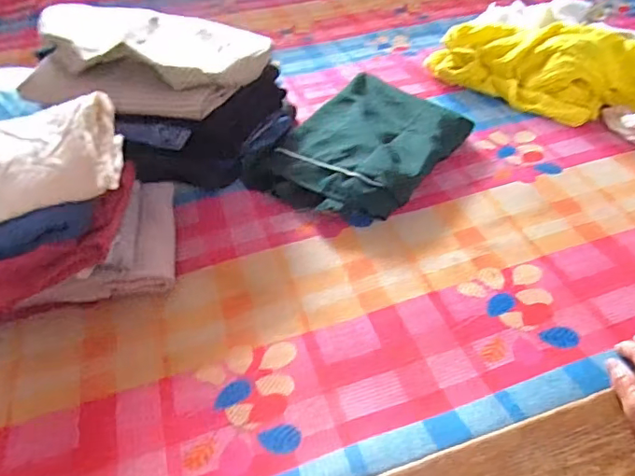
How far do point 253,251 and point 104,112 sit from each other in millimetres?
259

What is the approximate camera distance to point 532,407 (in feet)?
1.626

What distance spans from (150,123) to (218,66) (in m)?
0.132

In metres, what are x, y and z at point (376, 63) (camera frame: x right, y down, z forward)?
(0.137, -0.398, 1.189)

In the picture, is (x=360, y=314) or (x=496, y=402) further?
(x=360, y=314)

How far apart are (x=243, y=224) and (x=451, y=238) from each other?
0.986ft

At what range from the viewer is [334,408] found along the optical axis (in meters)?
0.534

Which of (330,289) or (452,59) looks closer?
(330,289)

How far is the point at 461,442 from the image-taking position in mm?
472

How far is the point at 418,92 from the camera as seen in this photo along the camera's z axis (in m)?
1.021

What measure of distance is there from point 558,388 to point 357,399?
203mm

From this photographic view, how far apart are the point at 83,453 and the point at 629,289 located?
2.085ft

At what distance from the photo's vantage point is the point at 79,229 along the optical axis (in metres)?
0.634

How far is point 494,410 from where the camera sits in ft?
1.658

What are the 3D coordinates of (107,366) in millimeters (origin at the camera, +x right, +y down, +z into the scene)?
(-239, 148, 613)

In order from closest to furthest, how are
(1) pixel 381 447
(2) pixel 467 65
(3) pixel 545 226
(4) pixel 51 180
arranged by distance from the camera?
1. (1) pixel 381 447
2. (4) pixel 51 180
3. (3) pixel 545 226
4. (2) pixel 467 65

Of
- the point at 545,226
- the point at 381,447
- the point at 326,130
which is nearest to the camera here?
the point at 381,447

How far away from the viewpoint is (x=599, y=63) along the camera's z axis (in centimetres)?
92.7

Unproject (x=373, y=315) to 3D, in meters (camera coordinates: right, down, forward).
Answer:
(0.068, 0.094, 0.623)

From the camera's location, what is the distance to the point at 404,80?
3.580ft

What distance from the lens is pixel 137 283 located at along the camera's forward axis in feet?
2.211

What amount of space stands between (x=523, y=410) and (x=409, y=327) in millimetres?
156

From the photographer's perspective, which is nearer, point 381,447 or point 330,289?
point 381,447
